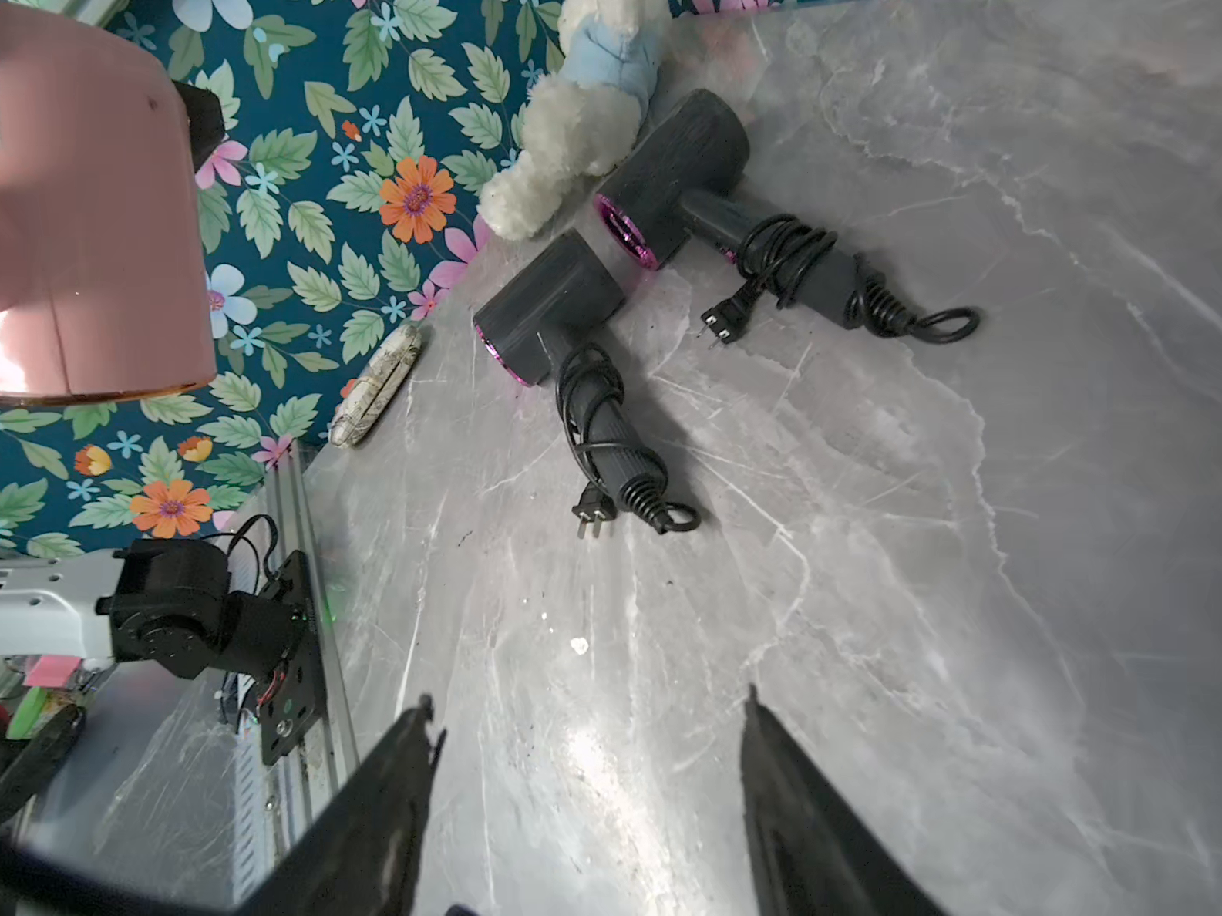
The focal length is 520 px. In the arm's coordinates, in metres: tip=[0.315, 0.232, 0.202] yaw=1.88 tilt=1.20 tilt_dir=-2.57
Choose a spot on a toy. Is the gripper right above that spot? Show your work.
Toy: pixel (573, 128)
Going straight down, the gripper lands at: (820, 818)
Offset right in the image ≈ -0.047 m
Offset up in the image ≈ 0.433 m
Image right, in the arm's axes = (cos(yaw), sin(yaw)) = (cos(1.88), sin(1.88)) = (-0.304, 0.953)
Image up, in the arm's axes = (-sin(yaw), cos(yaw)) = (-0.953, -0.304)
Move = offset right · image right + offset up · image up = -0.047 · (-0.304, 0.953) + 0.433 · (-0.953, -0.304) = (-0.398, -0.176) m
New position = tip + move = (0.315, 0.232) + (-0.398, -0.176) = (-0.083, 0.056) m
Distance to move = √((-0.398)² + (-0.176)²) = 0.435 m
Lined up (within 0.02 m)? 0.435 ≥ 0.02, so no
